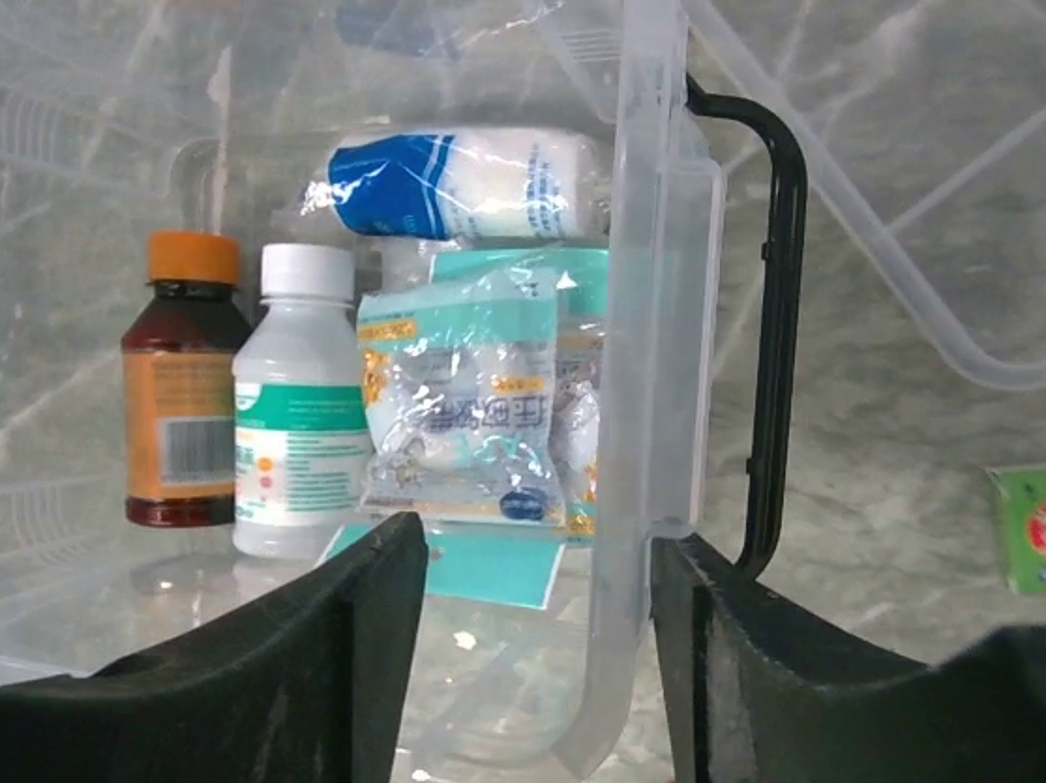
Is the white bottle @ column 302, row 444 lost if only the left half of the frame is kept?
no

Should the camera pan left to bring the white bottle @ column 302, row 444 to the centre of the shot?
yes

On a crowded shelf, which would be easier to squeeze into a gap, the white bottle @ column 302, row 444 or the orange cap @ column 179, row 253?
the orange cap

